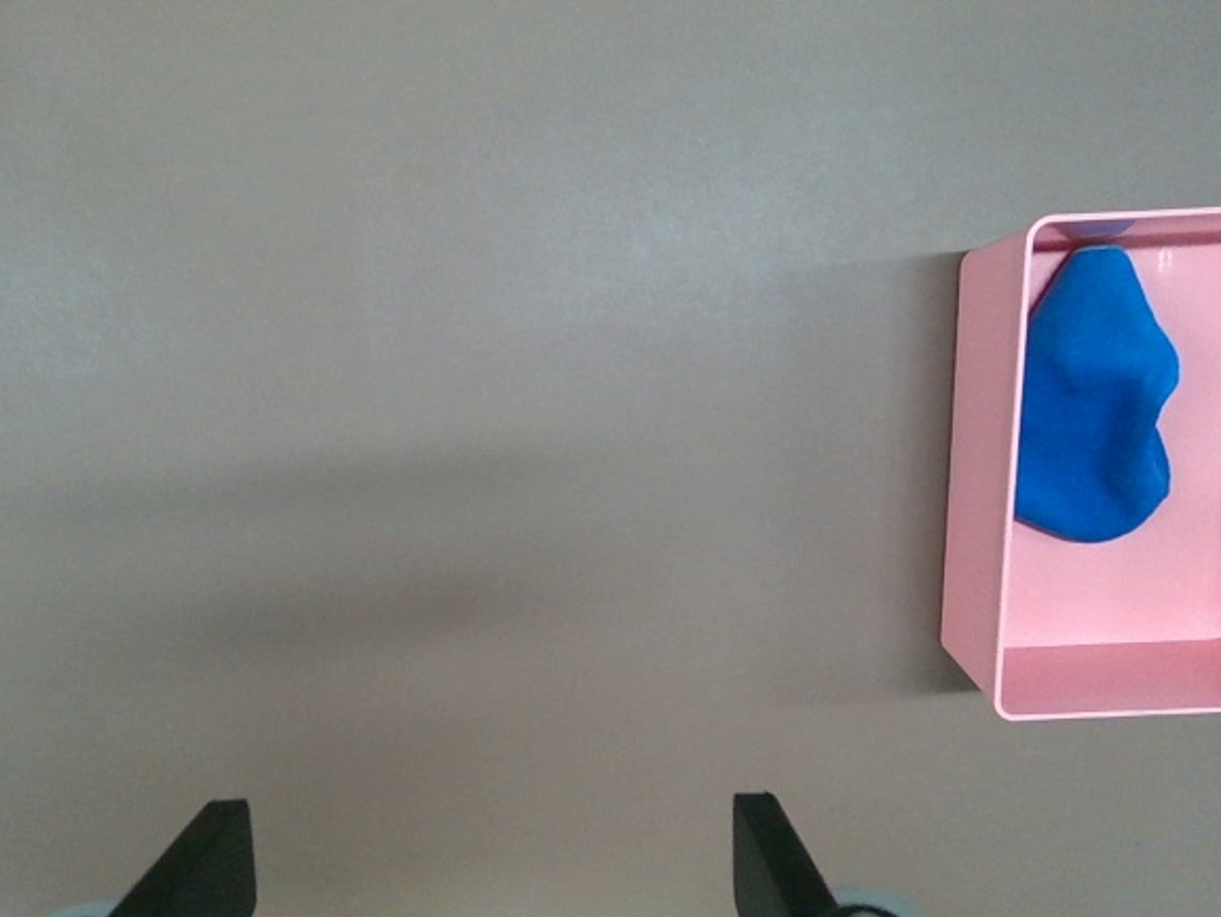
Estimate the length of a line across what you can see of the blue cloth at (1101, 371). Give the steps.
True size ≈ 20.6 cm
Edges: (1089, 542), (1110, 247)
Apparent size = √((1110 − 1089)² + (542 − 247)²) = 296 px
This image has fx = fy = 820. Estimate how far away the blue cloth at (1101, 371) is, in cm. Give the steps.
Depth = focal length × true size / apparent size = 820 × 20.6 / 296 = 57.1 cm
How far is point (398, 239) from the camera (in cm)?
57.8
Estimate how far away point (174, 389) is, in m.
0.603
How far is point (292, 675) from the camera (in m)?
0.649
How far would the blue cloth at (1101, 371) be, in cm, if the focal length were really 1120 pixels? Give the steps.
Depth = focal length × true size / apparent size = 1120 × 20.6 / 296 = 77.9 cm
